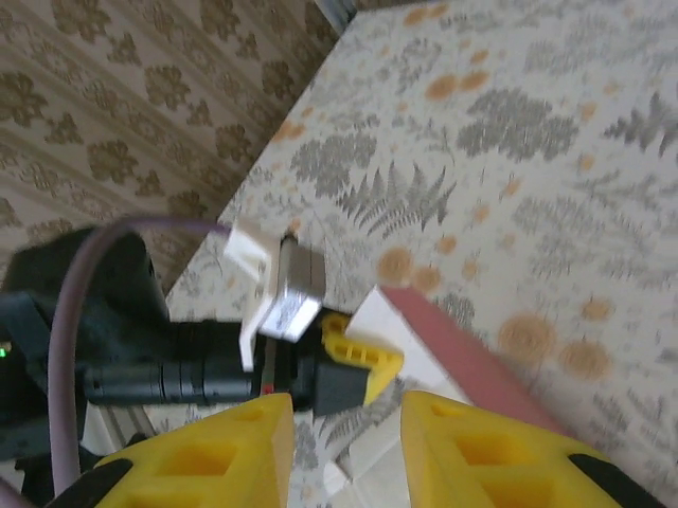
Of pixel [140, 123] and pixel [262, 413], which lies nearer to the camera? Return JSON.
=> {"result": "pixel [262, 413]"}
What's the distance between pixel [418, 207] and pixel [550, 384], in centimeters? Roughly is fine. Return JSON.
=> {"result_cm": 21}
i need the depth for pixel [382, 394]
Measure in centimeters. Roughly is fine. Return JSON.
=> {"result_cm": 36}
